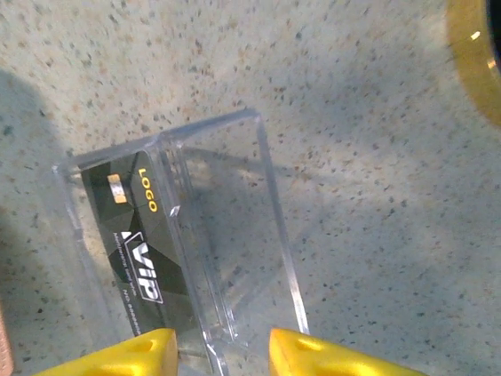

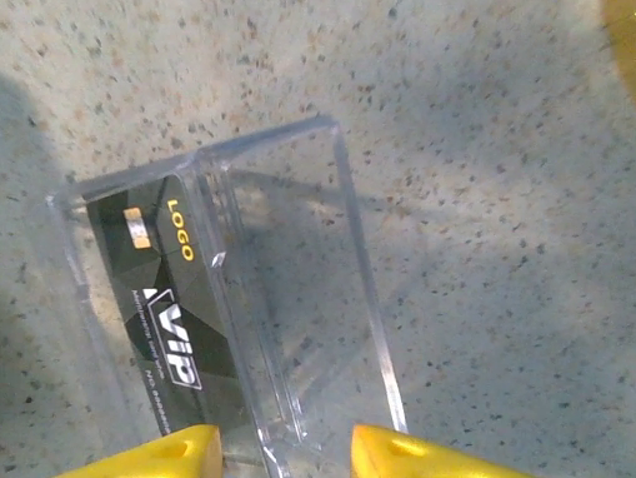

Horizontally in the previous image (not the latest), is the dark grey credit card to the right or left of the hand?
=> left
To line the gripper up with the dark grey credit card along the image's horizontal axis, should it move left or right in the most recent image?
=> left
